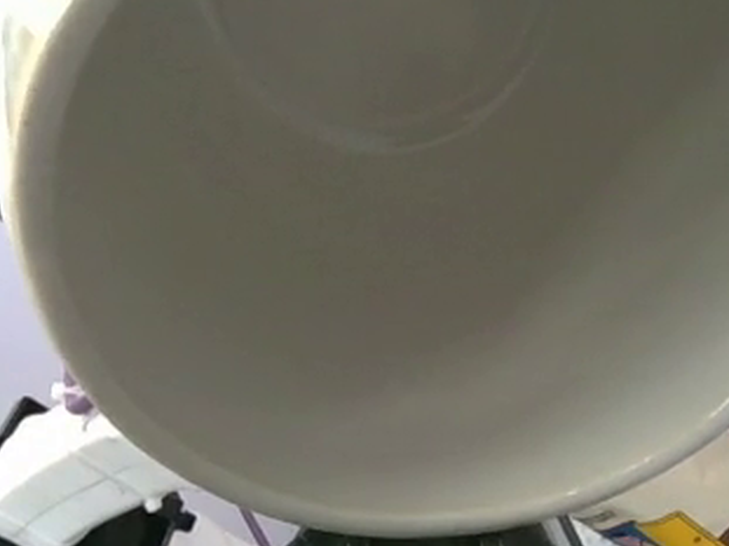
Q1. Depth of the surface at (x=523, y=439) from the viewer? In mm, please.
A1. Looks like 110 mm.

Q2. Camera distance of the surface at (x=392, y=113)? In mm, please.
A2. The surface at (x=392, y=113) sits about 133 mm away.

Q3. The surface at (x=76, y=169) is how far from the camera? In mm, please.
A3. I'd say 88 mm.

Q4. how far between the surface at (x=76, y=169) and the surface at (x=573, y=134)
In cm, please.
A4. They're about 7 cm apart.

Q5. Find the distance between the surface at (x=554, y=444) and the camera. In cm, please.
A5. 11 cm.

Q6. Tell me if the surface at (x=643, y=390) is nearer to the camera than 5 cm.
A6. no

